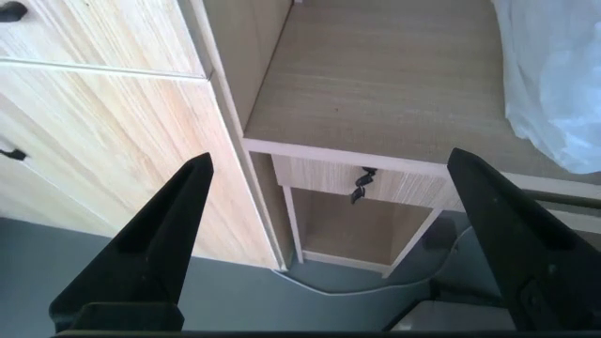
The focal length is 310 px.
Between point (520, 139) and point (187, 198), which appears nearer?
point (187, 198)

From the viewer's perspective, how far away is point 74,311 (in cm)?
6.6

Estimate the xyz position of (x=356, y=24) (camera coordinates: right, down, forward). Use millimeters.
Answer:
(102, -271, 543)

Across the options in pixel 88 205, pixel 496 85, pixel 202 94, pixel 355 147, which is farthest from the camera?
pixel 88 205

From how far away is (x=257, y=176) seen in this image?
1.687ft

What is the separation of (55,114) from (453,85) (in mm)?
571

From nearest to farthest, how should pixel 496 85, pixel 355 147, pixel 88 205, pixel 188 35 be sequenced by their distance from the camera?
pixel 188 35 < pixel 355 147 < pixel 496 85 < pixel 88 205

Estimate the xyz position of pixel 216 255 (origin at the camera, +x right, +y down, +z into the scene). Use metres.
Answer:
(-0.256, 0.248, 0.928)

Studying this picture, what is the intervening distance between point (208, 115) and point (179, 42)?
0.099 m

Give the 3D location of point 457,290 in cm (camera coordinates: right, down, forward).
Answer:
(51.7, 37.9, 98.7)

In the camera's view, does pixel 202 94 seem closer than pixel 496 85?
Yes

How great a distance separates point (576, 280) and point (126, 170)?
1.913 ft

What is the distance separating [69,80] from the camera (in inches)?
13.67

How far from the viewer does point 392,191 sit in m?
0.491

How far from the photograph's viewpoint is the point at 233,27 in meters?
0.336

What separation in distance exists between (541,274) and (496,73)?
0.493 meters

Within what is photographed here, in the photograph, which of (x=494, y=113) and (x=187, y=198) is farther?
(x=494, y=113)

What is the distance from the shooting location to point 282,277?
1.031 metres

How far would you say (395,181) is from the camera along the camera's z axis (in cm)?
46.4

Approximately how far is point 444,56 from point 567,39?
178 mm

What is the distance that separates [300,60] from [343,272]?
761 millimetres

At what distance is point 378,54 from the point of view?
497 mm

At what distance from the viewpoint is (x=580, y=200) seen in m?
0.446
